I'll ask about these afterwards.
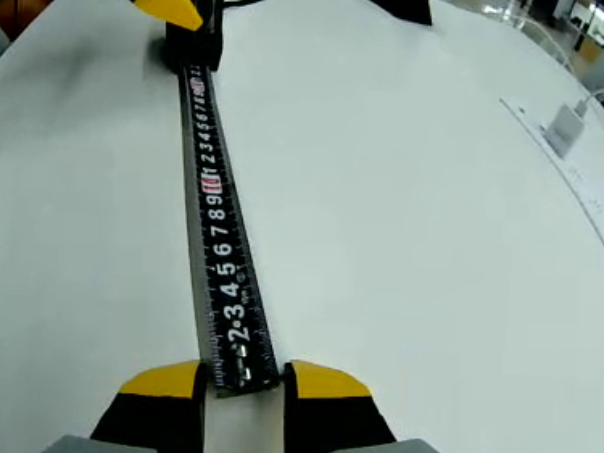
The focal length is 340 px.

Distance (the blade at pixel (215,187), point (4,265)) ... 12.3 centimetres
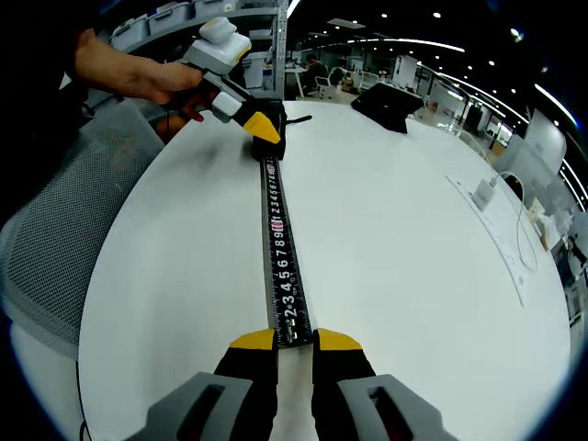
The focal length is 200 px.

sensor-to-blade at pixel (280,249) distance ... 15.9 centimetres
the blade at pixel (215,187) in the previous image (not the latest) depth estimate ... 16.8 centimetres
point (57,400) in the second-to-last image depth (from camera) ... 10.3 centimetres
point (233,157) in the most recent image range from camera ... 27.3 centimetres
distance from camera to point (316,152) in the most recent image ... 29.4 centimetres
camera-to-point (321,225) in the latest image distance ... 19.4 centimetres
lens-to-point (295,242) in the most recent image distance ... 18.0 centimetres
